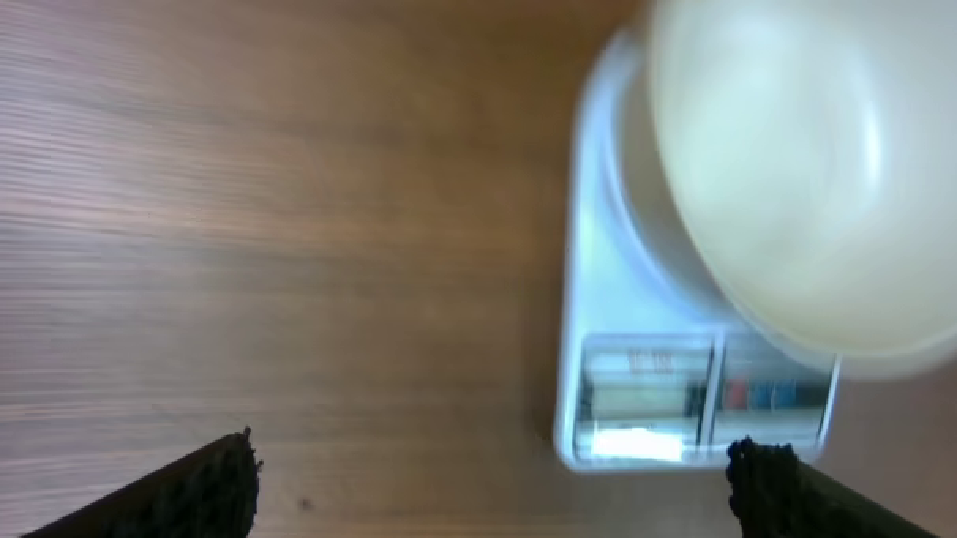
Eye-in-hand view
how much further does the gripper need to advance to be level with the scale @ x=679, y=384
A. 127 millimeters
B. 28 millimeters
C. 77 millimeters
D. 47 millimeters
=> A
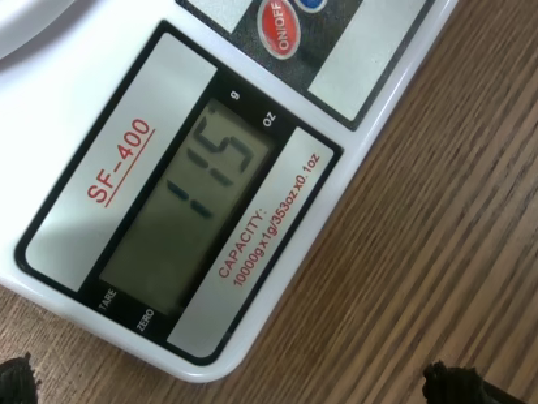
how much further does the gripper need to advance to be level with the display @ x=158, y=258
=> 20 millimeters
